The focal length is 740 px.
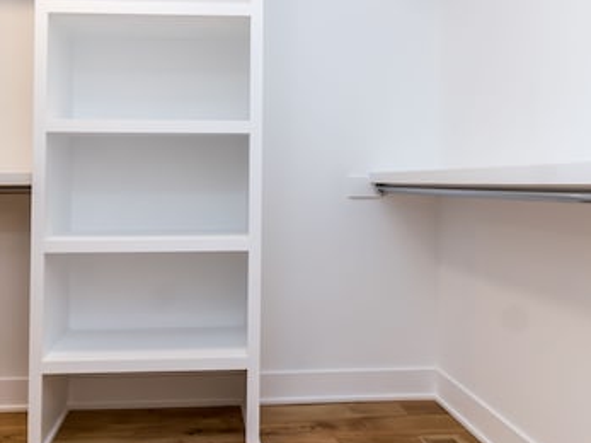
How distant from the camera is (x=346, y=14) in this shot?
265 centimetres

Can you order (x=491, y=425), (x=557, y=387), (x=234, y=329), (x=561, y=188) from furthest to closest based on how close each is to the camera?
(x=234, y=329) > (x=491, y=425) > (x=557, y=387) > (x=561, y=188)

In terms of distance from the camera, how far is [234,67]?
2633 millimetres

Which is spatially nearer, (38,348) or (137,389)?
(38,348)

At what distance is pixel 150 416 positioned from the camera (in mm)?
2566

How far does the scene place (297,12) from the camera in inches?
104

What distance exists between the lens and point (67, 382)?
103 inches

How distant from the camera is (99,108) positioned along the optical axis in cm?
261

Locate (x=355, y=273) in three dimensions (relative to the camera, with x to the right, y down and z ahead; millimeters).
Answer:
(220, 189, 2701)

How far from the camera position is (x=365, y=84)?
2.67 meters

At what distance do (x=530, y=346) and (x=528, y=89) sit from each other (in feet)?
2.22

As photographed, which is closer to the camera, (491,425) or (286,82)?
(491,425)

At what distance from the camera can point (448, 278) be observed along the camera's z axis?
2.60 metres

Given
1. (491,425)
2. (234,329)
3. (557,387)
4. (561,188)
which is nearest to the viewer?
(561,188)

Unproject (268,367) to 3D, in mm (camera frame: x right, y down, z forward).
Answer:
(-94, 521, 2690)

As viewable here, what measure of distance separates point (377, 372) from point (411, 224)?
1.83 feet

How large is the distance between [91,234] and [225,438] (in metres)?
0.79

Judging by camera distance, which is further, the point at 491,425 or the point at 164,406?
the point at 164,406

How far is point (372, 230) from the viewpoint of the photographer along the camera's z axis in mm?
2689

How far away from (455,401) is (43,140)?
155 cm

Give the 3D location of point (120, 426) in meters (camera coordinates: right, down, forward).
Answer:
(-0.56, 0.66, 2.46)

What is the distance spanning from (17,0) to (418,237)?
1615 millimetres

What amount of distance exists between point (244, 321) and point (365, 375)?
48cm
